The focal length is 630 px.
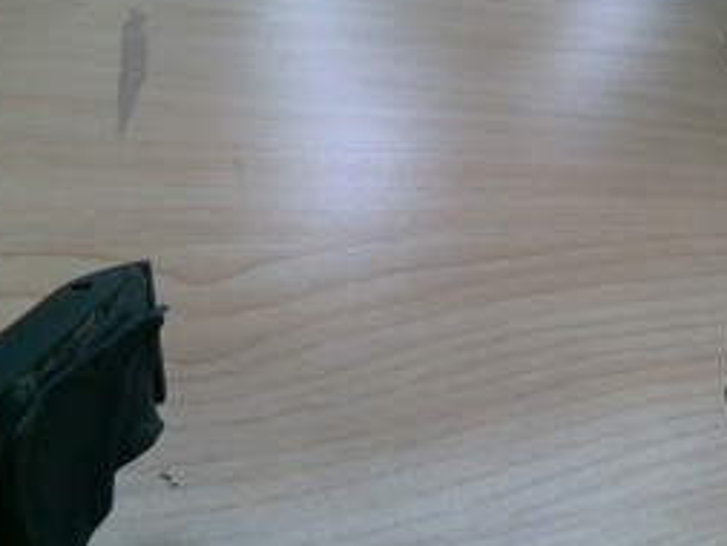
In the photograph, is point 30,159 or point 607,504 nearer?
point 607,504

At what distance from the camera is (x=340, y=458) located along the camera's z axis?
0.133 m

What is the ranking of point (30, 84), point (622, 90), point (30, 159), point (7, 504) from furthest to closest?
1. point (622, 90)
2. point (30, 84)
3. point (30, 159)
4. point (7, 504)

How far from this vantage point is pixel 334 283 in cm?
17.1

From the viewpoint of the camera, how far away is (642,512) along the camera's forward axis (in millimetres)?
135

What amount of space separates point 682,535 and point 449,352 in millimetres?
66

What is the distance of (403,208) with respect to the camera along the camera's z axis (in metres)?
0.199

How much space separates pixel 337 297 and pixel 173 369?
46 mm

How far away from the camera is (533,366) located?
6.31 inches

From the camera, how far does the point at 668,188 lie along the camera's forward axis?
234mm

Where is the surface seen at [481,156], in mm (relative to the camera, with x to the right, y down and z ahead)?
(43, -43, 229)

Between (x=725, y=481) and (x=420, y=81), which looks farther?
(x=420, y=81)

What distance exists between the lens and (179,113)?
21.6cm

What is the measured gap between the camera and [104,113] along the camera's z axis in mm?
210

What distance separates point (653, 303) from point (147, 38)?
0.210 meters

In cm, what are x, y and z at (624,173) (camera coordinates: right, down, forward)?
(10.1, -3.8, 23.7)

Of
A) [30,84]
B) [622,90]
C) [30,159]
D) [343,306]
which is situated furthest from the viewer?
[622,90]

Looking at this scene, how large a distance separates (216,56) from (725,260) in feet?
0.664

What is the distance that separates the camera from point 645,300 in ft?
0.610

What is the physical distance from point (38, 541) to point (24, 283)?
0.345 feet

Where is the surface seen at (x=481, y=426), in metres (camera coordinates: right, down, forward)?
(0.028, 0.036, 0.144)

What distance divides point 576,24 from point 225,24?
0.636ft
